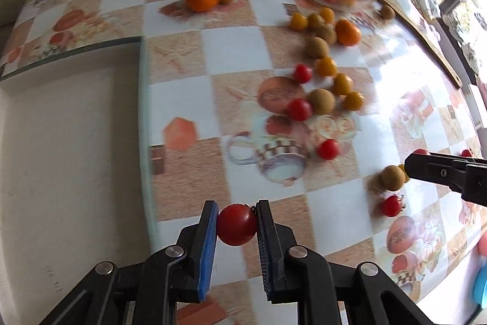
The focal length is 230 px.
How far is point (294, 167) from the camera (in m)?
0.21
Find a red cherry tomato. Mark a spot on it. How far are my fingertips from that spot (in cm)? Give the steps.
Where the fingertips would meet: at (236, 207), depth ≈ 13.1 cm
Red cherry tomato: at (235, 222), depth ≈ 11.1 cm
Ahead = object depth - fingertip depth = 11.1 - 13.1 = -2.0 cm
Right of the fingertips ≈ 0.0 cm
Down from the fingertips ≈ 0.3 cm
Total distance = sqrt(ahead^2 + right^2 + down^2) = sqrt((-2.0)^2 + 0.0^2 + 0.3^2) = 2.0 cm
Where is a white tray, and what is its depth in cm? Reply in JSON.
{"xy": [60, 192], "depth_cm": 16.7}
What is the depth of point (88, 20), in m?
0.23
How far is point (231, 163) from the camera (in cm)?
20.0
